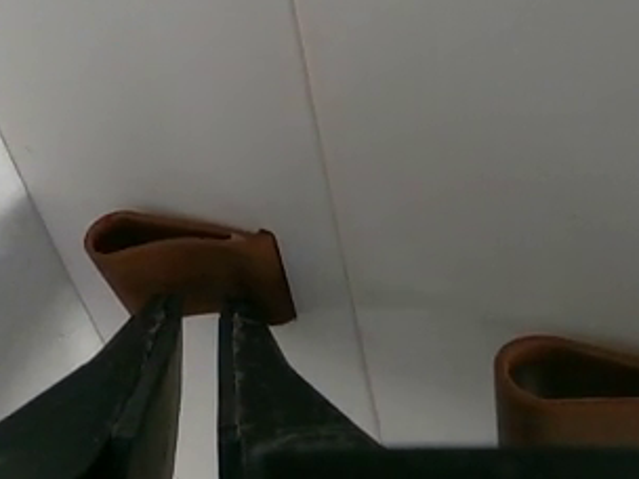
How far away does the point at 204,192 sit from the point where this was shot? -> 13 cm.
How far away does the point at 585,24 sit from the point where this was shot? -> 8 cm.
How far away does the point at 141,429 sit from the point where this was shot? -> 10 cm.
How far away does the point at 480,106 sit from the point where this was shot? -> 9 cm.
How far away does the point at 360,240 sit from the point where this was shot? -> 12 cm.
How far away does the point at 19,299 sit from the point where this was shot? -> 17 cm.
